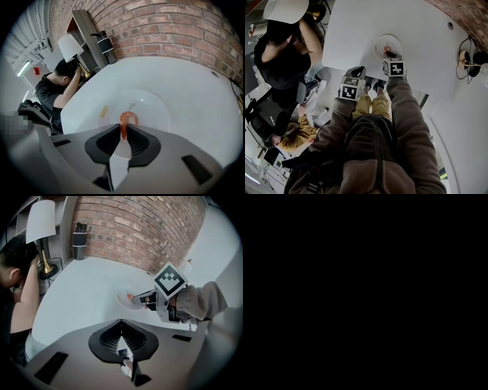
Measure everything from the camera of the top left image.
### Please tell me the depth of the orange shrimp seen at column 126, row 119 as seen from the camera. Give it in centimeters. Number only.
11.7

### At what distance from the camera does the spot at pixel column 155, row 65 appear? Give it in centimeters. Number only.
22.6

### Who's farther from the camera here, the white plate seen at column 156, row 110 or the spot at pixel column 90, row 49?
spot at pixel column 90, row 49

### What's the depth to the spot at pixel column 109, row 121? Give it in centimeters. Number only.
11.8

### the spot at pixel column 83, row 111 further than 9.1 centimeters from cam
yes

